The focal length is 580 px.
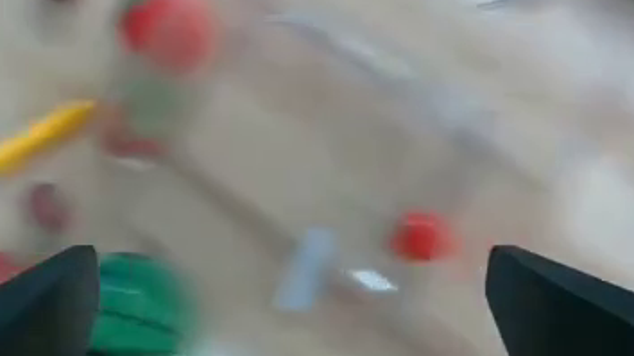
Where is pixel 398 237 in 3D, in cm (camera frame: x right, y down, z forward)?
(4.1, 3.0, 30.7)

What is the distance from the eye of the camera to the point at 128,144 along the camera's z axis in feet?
0.990

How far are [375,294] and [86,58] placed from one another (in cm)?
19.9

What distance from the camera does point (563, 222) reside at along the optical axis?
31.8 centimetres

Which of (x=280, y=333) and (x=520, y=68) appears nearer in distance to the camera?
(x=280, y=333)

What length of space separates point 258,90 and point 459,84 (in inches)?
4.29

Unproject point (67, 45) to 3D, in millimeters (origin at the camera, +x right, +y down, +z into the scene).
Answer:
(-138, -73, 308)

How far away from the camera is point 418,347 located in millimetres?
299

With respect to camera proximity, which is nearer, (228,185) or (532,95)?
(228,185)

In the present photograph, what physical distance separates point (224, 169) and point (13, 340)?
0.775 feet

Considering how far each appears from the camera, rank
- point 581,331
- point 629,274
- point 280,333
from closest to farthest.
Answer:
point 581,331 < point 280,333 < point 629,274

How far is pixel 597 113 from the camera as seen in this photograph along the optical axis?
33.1 centimetres

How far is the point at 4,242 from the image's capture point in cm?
28.6

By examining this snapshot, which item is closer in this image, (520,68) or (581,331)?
(581,331)

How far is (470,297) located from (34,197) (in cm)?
23.0

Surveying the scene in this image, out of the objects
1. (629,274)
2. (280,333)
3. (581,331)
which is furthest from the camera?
(629,274)

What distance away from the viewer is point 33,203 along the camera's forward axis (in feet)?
0.955

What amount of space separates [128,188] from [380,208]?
13.2 cm

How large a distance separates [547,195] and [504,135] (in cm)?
3.9

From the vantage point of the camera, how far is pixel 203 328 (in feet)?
0.950

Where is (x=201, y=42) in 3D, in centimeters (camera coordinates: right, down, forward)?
(-6.1, -7.2, 30.3)

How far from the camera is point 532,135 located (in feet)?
1.067

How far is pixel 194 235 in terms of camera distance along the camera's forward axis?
0.975ft
